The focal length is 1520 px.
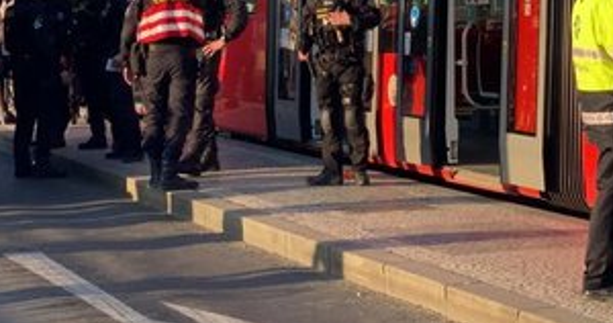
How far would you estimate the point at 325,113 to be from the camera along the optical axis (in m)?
12.4

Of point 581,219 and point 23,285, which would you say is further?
point 581,219

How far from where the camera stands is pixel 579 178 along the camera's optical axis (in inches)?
419

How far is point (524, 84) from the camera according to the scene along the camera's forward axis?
1111 cm

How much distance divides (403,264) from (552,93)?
2.37 m

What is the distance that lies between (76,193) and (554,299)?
6.78 m

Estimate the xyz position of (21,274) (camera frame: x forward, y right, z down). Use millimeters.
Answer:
(9669, -1819, 724)

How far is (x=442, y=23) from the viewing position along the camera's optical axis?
12391 mm

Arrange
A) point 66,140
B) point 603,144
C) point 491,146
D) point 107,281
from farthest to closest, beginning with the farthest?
point 66,140, point 491,146, point 107,281, point 603,144

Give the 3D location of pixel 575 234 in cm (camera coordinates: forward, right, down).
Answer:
(1025, 180, 48)

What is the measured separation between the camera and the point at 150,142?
41.6ft

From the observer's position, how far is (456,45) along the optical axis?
1275cm

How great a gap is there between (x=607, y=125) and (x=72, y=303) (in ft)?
10.5

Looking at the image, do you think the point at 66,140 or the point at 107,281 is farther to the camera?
the point at 66,140

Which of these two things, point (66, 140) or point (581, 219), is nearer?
point (581, 219)

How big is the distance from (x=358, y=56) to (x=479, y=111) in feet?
4.46

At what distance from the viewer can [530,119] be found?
36.3 feet

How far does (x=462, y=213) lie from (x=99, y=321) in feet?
12.0

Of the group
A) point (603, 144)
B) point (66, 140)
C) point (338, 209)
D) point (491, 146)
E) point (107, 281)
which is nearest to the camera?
point (603, 144)

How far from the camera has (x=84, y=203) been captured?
43.3ft

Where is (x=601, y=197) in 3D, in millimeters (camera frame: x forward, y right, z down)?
(8060, 1553, 187)

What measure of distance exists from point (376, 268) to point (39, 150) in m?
6.33

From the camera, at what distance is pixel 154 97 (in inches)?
489
